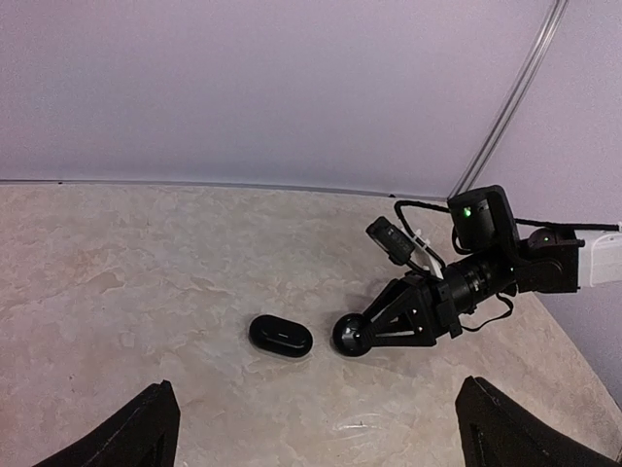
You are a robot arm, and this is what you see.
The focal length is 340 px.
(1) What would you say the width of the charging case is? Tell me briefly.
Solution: Probably around 3.4 cm.
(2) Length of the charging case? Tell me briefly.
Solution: It measures roughly 6.6 cm.
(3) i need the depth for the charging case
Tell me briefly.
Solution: The charging case sits about 33.4 cm away.
